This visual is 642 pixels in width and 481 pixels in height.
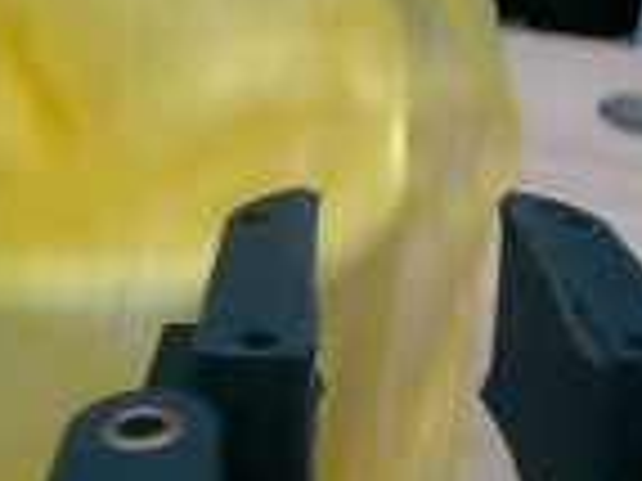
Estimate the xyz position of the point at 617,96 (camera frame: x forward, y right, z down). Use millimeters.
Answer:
(502, 153, -75)

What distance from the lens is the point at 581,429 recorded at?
0.252ft

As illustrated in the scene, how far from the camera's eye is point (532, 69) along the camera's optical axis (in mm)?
530

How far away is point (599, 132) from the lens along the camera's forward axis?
0.467 meters

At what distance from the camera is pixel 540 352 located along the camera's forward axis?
8.6cm

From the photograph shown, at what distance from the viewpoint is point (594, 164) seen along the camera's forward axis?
1.451 feet

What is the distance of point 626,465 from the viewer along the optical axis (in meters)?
0.075

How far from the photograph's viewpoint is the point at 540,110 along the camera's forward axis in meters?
0.489

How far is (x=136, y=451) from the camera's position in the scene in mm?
66

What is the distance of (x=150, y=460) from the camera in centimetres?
6.5
